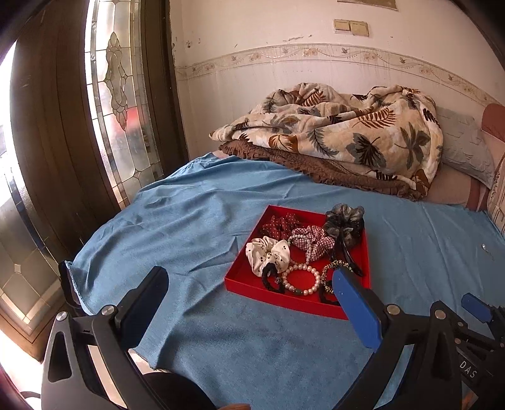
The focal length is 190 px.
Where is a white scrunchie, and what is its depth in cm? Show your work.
Position in the image: (262, 251)
Edges: (248, 259), (289, 250)
Size in pixels = √((289 − 248)² + (259 − 250)²) = 42 px
Actual size ≈ 7.4 cm
Distance = focal length × actual size / size in pixels = 190 × 7.4 / 42 = 33.5 cm
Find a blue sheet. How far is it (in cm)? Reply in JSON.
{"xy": [246, 350], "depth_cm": 21.8}
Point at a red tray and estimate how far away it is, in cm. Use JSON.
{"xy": [244, 276], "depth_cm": 33.2}
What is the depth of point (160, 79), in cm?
86.6
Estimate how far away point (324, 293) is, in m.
0.287
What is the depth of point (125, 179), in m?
0.875
